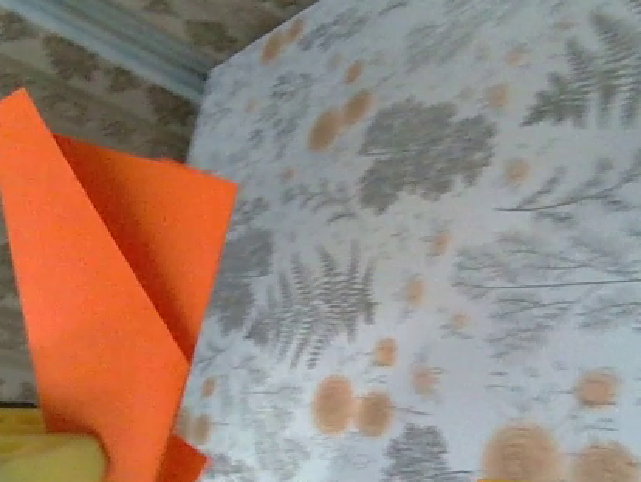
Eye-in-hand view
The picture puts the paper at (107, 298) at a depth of 0.188 m.
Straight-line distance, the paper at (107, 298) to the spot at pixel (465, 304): 0.226 m.
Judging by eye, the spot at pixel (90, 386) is 0.194 m from the camera.
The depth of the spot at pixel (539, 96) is 0.363 m.
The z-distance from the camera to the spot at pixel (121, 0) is 0.720 m.
